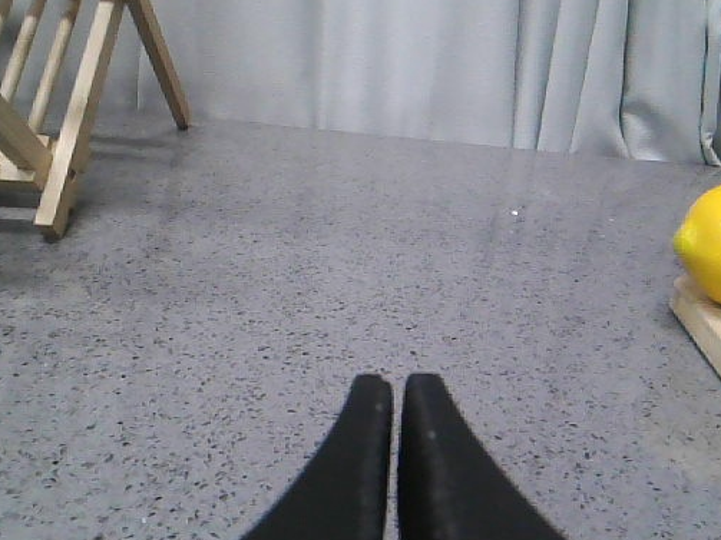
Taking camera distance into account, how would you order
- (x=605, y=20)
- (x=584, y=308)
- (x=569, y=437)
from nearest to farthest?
(x=569, y=437)
(x=584, y=308)
(x=605, y=20)

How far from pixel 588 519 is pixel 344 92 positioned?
1.764 feet

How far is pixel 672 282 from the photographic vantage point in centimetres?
41.7

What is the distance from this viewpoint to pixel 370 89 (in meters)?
0.694

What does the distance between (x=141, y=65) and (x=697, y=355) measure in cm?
56.8

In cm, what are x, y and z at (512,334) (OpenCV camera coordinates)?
(7.5, 3.2, 34.8)

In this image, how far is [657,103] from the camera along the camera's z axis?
0.661m

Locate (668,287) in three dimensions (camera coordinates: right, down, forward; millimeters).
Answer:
(181, 10, 410)

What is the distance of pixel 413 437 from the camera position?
3.83 inches

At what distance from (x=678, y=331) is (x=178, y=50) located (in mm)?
524

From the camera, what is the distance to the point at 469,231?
18.59 inches

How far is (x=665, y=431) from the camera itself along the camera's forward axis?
28.3 centimetres

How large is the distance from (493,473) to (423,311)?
0.279 metres

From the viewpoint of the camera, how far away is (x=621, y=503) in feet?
0.805

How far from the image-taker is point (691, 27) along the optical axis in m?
0.617

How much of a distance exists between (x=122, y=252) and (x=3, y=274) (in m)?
0.059

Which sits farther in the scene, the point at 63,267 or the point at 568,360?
the point at 63,267

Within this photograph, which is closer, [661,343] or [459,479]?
[459,479]

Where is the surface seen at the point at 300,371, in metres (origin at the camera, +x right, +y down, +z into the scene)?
(-0.026, 0.043, 0.308)

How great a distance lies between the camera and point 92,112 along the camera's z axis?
0.447 meters

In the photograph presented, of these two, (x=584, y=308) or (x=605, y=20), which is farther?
(x=605, y=20)

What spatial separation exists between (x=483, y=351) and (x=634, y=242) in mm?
201

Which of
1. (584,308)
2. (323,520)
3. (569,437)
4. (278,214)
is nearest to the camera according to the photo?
(323,520)
